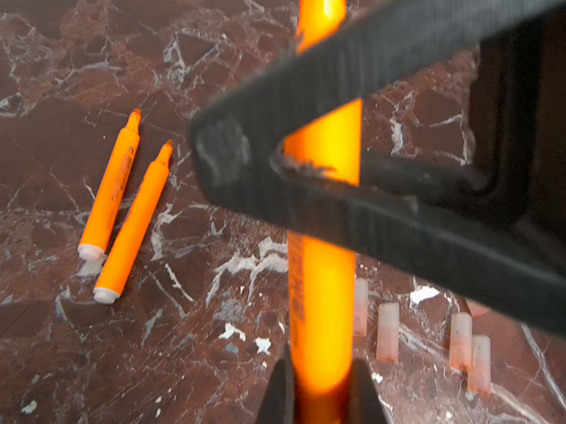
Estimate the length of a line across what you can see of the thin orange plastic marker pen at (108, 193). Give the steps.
Actual size ≈ 12.1 cm
Endpoints: (88, 260), (135, 109)
Size in pixels = √((135 − 88)² + (260 − 109)²) = 158 px
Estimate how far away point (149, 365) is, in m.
0.21
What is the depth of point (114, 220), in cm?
24.6
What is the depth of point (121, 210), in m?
0.26
